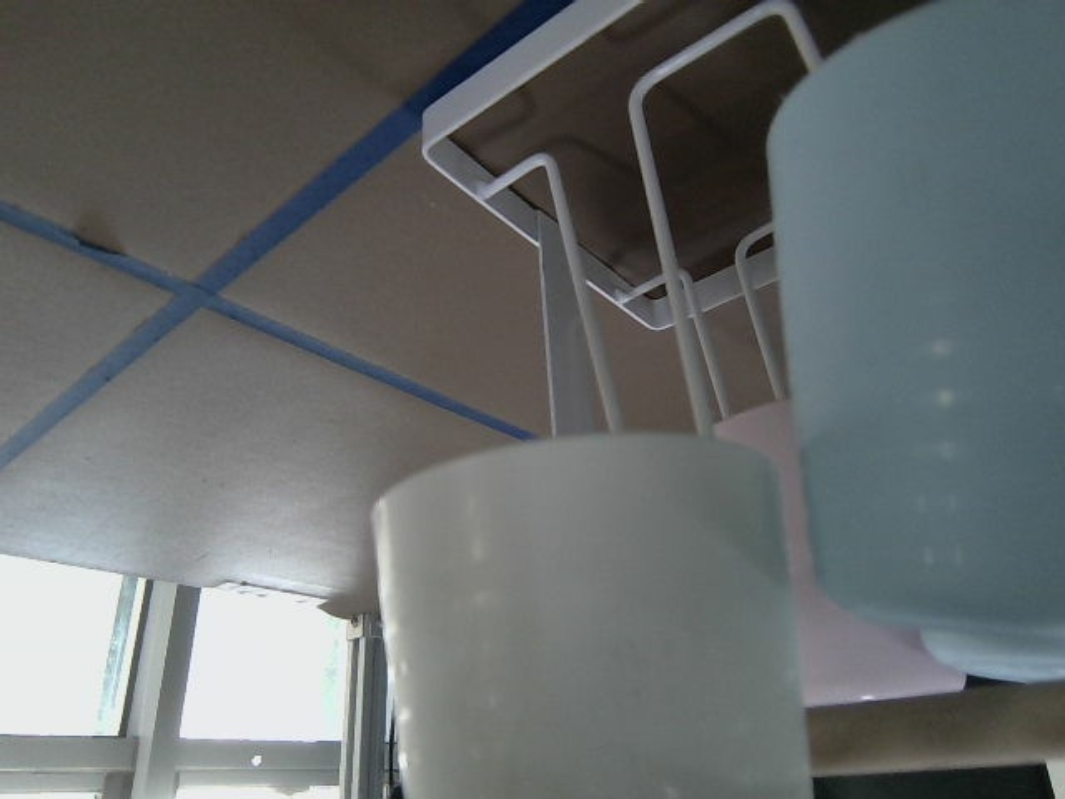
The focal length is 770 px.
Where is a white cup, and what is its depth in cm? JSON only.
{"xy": [589, 636], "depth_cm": 9.5}
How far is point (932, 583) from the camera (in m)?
0.099
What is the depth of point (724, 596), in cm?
10.2
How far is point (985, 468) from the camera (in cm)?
9.6
